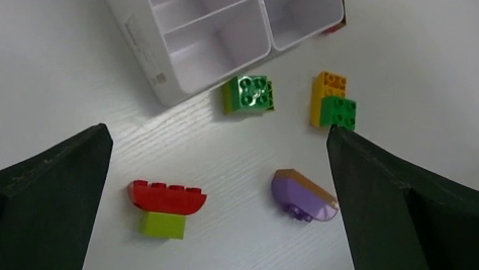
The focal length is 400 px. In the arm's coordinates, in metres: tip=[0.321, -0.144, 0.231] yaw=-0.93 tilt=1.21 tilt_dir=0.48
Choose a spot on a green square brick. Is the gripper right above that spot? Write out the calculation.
Green square brick: pixel (338, 109)
Where the gripper would land: (128, 178)
Error right in the picture: about 0.201 m
Error up in the picture: about 0.070 m
Picture right, in the arm's axes = (cos(yaw), sin(yaw)) = (cos(-0.93), sin(-0.93)) = (0.598, -0.802)
Picture up, in the arm's axes = (-sin(yaw), cos(yaw)) = (0.802, 0.598)
Move = error right * picture right + error up * picture up = 0.201 * (0.598, -0.802) + 0.070 * (0.802, 0.598) = (0.176, -0.119) m
New position = tip + move = (0.321, -0.144) + (0.176, -0.119) = (0.497, -0.263) m
Distance to move = sqrt(0.176^2 + (-0.119)^2) = 0.212 m
Lined up (within 0.02 m)? 0.212 >= 0.02, so no
